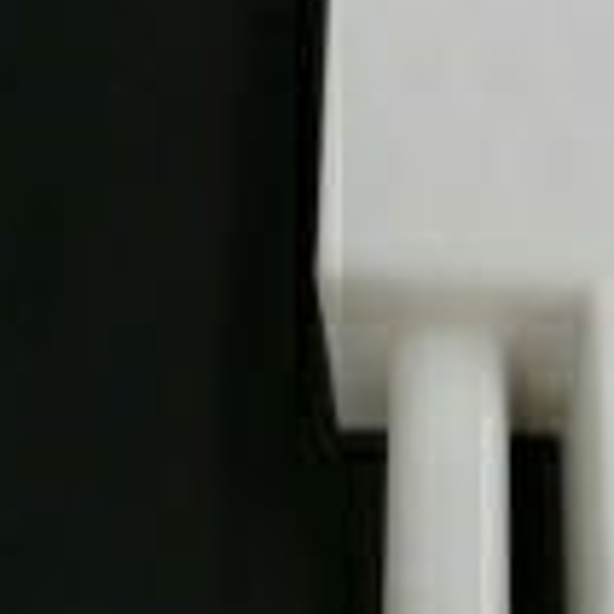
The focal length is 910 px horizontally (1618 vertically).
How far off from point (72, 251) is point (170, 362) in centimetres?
1.8

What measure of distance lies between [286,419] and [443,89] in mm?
37

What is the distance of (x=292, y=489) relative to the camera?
0.411 ft

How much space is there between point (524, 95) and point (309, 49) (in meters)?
0.045

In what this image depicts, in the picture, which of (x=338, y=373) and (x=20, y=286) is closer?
(x=338, y=373)

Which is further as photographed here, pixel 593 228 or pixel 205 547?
pixel 205 547

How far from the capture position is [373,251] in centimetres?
10.2

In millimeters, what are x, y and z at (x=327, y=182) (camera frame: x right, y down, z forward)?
(2, -8, 105)

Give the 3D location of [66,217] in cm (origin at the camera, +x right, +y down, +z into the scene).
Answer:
(-3.5, -0.7, 13.9)

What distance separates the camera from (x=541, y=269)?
0.099m

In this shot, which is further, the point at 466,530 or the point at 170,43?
the point at 170,43

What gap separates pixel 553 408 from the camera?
115 millimetres

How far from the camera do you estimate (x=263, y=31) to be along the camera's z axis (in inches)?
5.63

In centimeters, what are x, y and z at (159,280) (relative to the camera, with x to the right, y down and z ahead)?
(-2.1, -0.2, 13.5)

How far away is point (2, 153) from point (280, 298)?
45 millimetres

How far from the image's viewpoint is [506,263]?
10.0cm

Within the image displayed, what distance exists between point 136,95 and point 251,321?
0.029 m

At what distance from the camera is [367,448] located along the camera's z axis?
125mm

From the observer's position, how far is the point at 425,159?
0.103 m

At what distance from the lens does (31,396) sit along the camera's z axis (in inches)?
5.25

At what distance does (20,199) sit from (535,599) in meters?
0.082
